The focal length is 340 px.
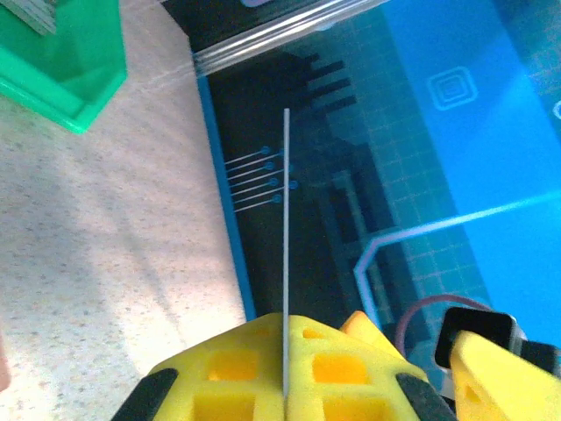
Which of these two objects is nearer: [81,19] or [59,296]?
[59,296]

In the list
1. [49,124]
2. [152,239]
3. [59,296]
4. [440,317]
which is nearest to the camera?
[59,296]

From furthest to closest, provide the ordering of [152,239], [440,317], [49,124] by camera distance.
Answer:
[440,317]
[152,239]
[49,124]

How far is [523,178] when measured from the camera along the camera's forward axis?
1.942 ft

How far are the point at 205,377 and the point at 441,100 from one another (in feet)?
2.34

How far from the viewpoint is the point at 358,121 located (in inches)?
27.16

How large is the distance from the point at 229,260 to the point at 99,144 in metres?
0.31

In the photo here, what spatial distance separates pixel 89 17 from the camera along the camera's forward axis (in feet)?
1.04

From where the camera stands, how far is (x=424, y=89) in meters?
0.67

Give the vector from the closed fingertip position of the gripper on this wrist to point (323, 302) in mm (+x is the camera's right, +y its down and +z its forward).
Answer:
(81, 139, 551)

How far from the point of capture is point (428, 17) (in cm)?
68.8

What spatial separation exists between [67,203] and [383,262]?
513 mm

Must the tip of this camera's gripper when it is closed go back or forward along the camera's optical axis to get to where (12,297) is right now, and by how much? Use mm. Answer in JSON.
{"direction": "forward", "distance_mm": 136}

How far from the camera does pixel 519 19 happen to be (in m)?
0.64

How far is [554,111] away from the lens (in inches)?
23.49

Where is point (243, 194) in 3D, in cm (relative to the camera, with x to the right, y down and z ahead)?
(-7.9, -3.3, 72.4)

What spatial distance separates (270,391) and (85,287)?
0.29 m

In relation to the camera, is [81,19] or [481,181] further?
[481,181]

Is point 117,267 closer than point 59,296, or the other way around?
point 59,296

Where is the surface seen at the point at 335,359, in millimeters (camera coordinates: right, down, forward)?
(11, 31, 70)

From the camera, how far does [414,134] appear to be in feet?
2.15

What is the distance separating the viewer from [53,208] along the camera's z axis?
11.05 inches

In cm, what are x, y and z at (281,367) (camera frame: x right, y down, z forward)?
(0.0, 3.0, 6.5)

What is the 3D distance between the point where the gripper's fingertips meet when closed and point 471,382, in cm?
6.8

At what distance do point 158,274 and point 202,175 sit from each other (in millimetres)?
247

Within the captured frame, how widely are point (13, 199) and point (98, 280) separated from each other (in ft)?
0.31

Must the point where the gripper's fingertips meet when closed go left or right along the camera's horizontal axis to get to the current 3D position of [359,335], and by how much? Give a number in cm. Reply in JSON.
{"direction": "right", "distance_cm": 3.6}
